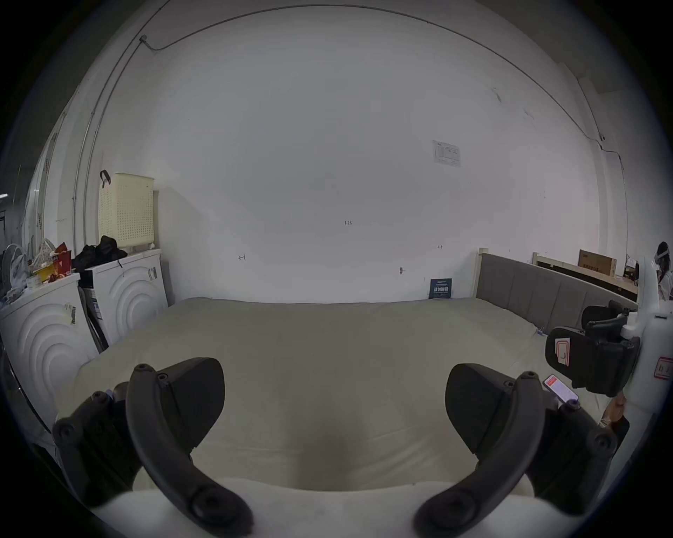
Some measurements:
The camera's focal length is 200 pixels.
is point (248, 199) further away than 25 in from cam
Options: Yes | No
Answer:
Yes
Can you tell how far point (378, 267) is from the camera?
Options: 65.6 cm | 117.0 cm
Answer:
117.0 cm
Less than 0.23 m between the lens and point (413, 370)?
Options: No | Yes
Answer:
No
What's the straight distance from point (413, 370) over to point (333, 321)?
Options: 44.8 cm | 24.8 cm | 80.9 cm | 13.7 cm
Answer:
44.8 cm
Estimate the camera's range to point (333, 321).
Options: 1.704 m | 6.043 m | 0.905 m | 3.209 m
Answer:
0.905 m
